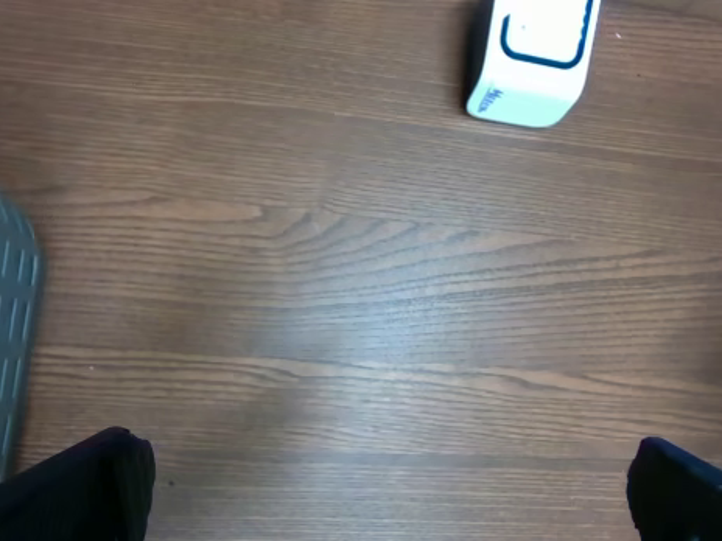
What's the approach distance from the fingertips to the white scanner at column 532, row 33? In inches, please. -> 15.0 in ahead.
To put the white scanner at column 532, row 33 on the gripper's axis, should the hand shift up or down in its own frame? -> It's up.
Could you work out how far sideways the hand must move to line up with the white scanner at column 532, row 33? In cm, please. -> About 11.9 cm right, I think.
